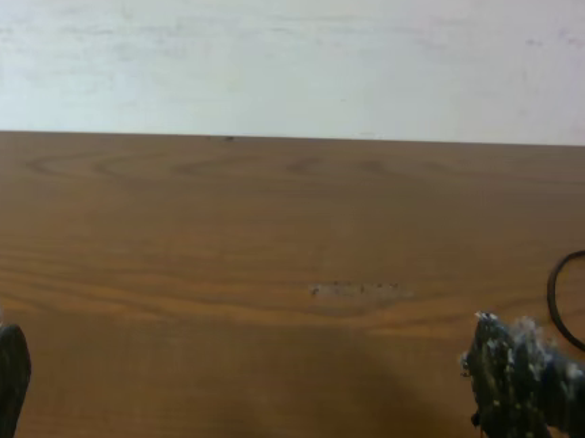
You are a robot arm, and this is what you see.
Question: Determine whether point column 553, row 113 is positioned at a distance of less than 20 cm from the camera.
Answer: No

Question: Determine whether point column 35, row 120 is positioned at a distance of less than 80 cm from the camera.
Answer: Yes

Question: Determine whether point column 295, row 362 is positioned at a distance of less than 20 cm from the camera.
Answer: No

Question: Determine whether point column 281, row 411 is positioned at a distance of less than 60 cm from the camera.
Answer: Yes

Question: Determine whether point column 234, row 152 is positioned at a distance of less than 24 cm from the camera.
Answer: No

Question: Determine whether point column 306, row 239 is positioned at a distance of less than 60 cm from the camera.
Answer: Yes

